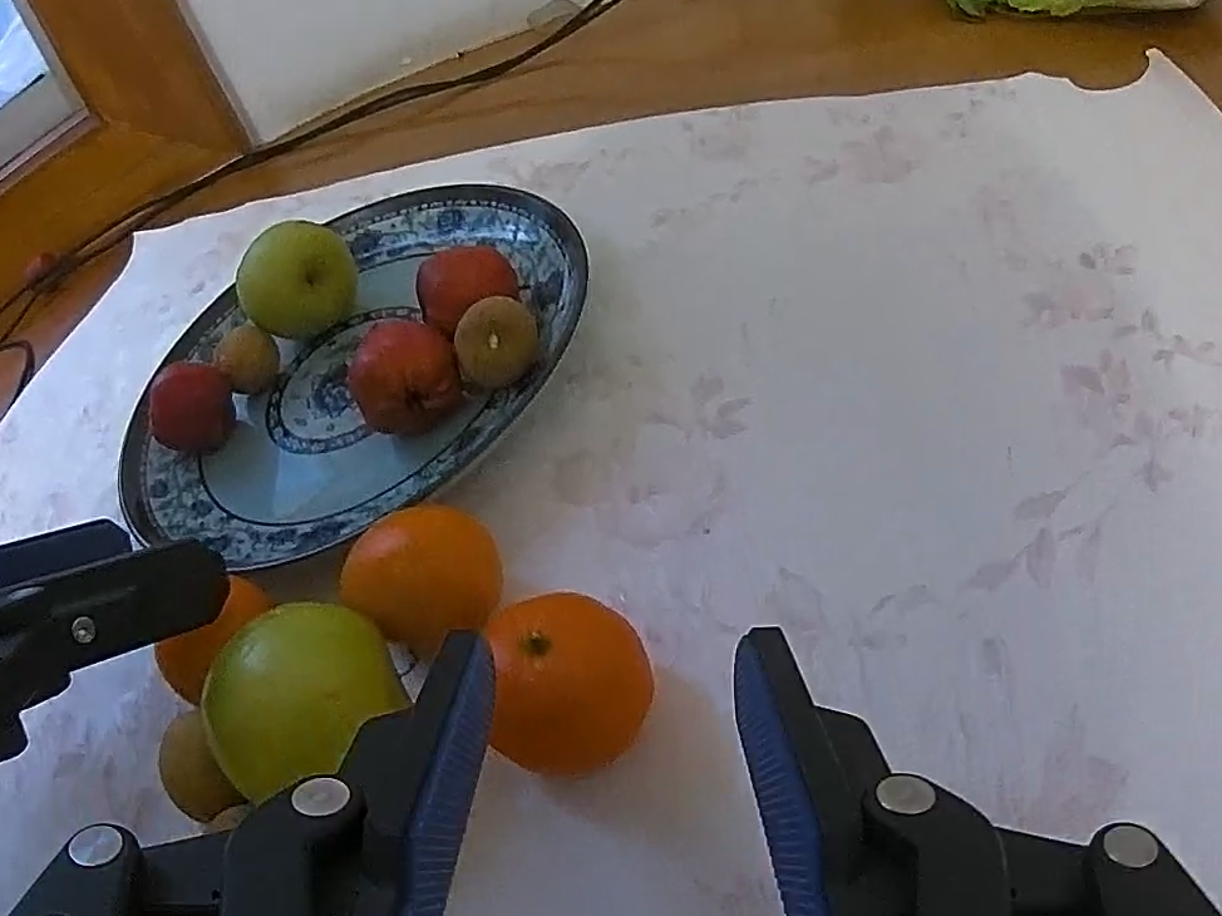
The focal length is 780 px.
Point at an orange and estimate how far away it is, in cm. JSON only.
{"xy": [571, 698], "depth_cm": 13.3}
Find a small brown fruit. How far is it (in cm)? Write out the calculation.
Position in the image: (494, 336)
Opposite edges: (488, 297), (506, 386)
Apparent size = √((506 − 488)² + (386 − 297)²) = 91 px
Physical size ≈ 2.5 cm
Distance from the camera = focal length × physical size ÷ apparent size = 780 × 2.5 ÷ 91 = 21.4 cm
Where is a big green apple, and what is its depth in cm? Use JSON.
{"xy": [292, 687], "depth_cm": 13.1}
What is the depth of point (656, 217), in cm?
26.9
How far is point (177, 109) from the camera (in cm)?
44.2
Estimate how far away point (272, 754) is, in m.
0.126
